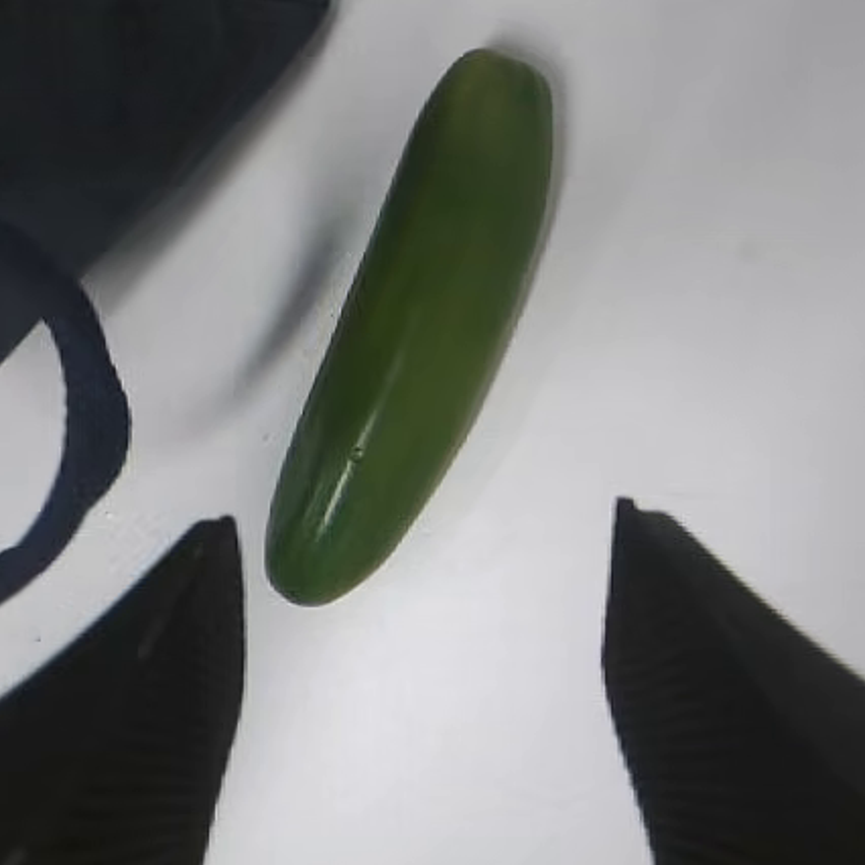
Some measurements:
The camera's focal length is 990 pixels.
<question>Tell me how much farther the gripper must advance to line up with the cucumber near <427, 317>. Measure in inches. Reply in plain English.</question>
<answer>Around 6.0 inches forward.</answer>
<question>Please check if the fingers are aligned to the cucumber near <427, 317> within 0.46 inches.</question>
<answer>nope</answer>
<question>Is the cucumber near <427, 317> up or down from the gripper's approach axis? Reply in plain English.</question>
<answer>Move the gripper down.</answer>
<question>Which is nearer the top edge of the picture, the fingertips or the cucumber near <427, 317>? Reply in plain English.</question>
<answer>The cucumber near <427, 317> is closer to the top edge than the fingertips.</answer>
